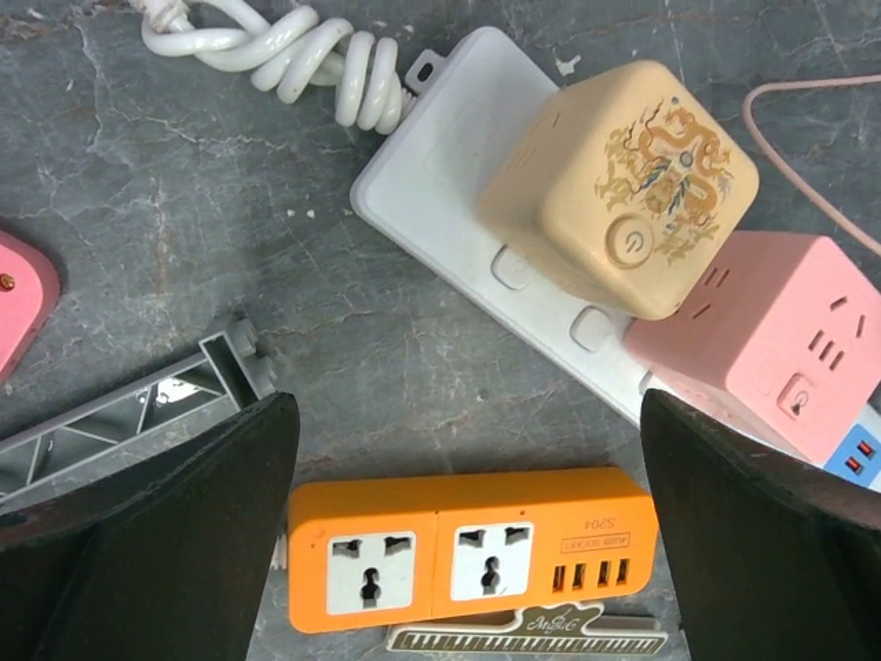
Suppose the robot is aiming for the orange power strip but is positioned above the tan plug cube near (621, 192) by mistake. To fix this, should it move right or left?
left
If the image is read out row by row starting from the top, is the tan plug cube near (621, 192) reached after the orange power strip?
no
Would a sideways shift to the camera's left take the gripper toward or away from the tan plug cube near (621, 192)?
away from
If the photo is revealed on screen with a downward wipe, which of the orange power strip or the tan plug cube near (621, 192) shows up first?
the tan plug cube
